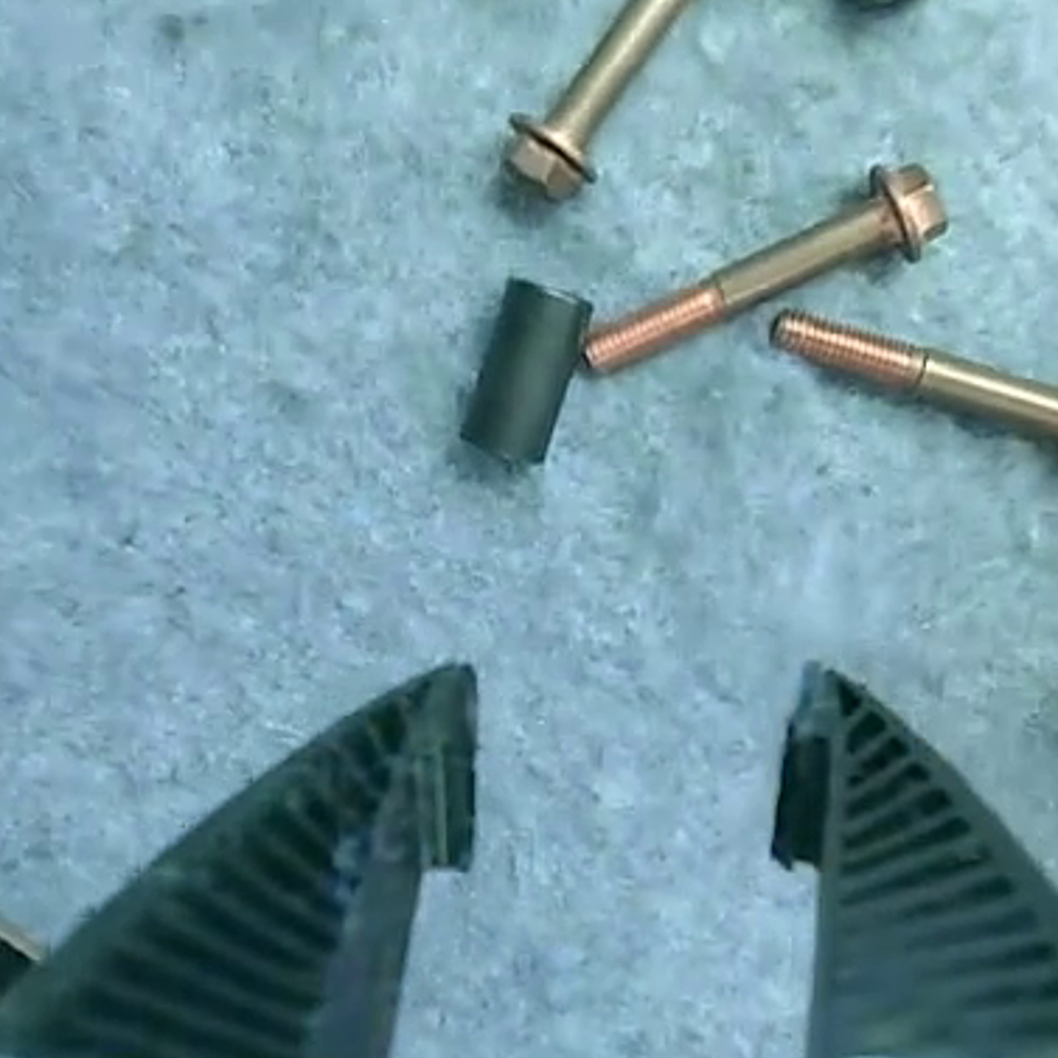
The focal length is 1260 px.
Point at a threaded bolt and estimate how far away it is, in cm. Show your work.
Pixel: (902, 217)
Opposite edges: (632, 363), (934, 191)
Apparent size = √((934 − 632)² + (363 − 191)²) = 348 px
True size ≈ 6.6 cm
Distance from the camera = focal length × true size / apparent size = 1260 × 6.6 / 348 = 23.9 cm
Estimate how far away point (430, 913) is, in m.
0.27
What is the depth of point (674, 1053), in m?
0.28
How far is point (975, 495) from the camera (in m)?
0.26
